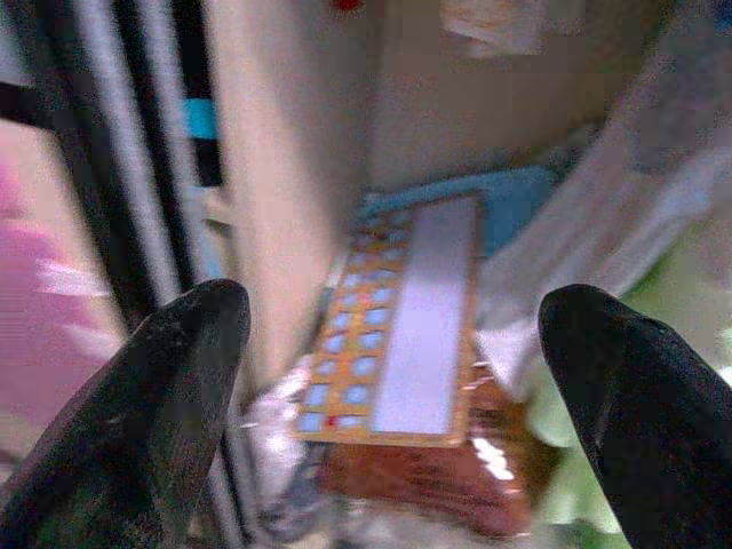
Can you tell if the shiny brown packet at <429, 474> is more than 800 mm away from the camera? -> No.
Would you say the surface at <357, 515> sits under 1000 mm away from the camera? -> Yes.
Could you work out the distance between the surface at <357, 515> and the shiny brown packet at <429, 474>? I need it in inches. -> 5.4 in.
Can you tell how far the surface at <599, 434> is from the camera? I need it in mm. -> 77 mm.
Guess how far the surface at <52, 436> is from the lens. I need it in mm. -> 57 mm.
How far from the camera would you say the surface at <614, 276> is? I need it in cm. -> 39.8 cm.
